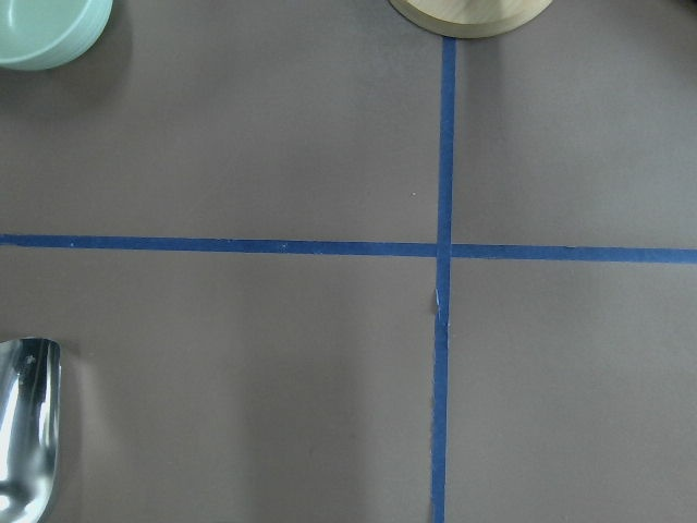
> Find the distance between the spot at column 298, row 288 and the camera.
0.376 metres
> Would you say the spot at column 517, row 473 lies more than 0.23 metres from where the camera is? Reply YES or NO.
YES
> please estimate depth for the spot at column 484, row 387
0.362 metres
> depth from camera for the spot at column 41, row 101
0.400 metres
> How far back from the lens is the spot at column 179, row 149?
0.388 metres
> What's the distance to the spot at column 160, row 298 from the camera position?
0.386 metres
